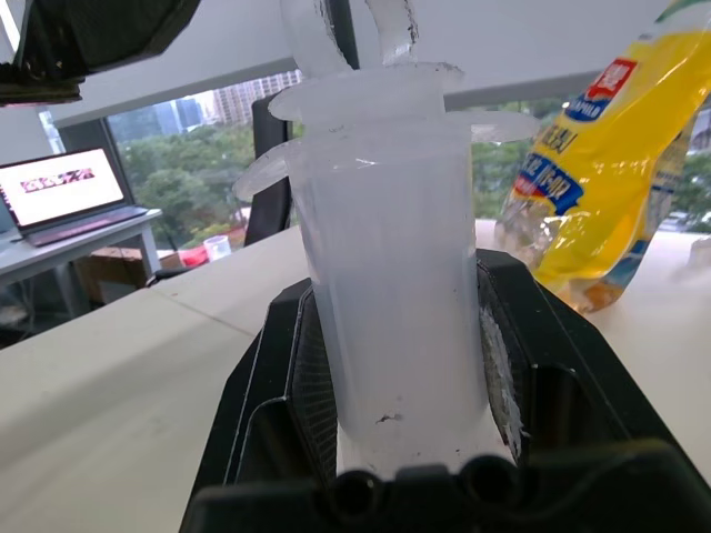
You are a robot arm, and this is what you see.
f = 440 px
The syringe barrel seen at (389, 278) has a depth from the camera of 7.8 cm.
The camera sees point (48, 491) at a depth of 26.8 cm.
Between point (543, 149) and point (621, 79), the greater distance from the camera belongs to point (543, 149).
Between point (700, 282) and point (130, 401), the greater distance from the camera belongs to point (700, 282).
